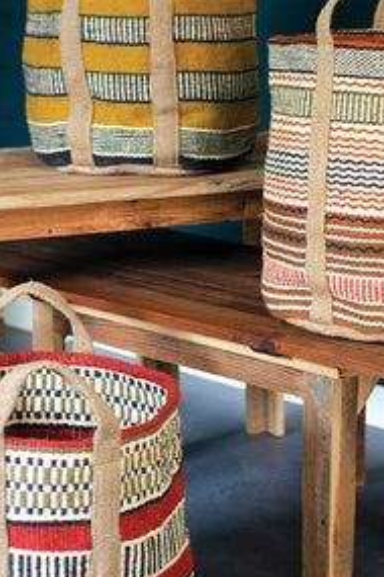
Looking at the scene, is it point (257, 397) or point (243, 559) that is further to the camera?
point (257, 397)

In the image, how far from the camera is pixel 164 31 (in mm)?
2775

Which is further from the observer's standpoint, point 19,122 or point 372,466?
point 19,122

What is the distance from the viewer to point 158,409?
2396 millimetres

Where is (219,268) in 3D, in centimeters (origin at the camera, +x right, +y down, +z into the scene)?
(6, -4, 306)

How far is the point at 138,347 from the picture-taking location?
2.80 m

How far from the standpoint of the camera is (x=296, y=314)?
253cm

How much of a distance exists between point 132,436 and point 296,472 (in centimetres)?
105

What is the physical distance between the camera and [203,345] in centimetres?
267

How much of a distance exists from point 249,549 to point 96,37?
1.04 m

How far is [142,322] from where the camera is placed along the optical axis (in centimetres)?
276

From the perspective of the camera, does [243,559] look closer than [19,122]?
Yes

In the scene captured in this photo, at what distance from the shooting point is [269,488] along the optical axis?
9.99ft

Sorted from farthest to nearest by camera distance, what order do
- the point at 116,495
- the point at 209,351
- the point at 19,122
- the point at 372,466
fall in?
the point at 19,122 > the point at 372,466 > the point at 209,351 > the point at 116,495

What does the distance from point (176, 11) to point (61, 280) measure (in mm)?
603

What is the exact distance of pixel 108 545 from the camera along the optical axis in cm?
213

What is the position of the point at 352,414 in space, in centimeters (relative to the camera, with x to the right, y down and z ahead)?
(28, 22, 250)

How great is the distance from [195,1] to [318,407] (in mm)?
863

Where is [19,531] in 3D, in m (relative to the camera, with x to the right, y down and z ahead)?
(-0.25, 0.36, 2.10)

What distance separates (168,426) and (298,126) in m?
0.56

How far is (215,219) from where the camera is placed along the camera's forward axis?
9.83ft

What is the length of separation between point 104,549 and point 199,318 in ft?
2.06

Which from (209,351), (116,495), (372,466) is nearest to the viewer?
(116,495)
